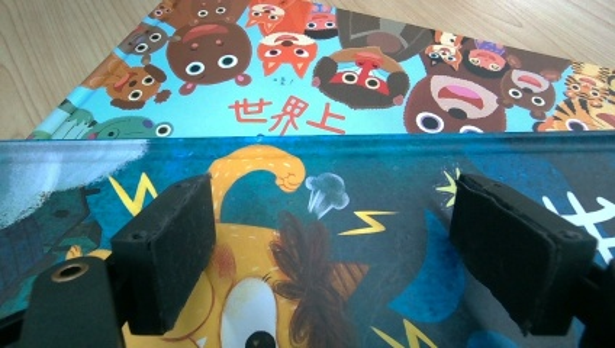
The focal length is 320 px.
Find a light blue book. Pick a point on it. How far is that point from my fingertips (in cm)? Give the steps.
Where the fingertips would meet: at (331, 192), depth ≈ 11.2 cm
Light blue book: at (290, 80), depth ≈ 14.8 cm
Forward = object depth - fingertip depth = 14.8 - 11.2 = 3.6 cm
Right of the fingertips ≈ -1.6 cm
Down from the fingertips ≈ -5.0 cm
Straight-line distance = sqrt(forward^2 + right^2 + down^2) = sqrt(3.6^2 + (-1.6)^2 + (-5.0)^2) = 6.4 cm
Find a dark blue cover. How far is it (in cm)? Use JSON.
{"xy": [348, 218], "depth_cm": 10.6}
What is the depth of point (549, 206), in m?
0.11
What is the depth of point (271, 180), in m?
0.11
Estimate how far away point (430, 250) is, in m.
0.10
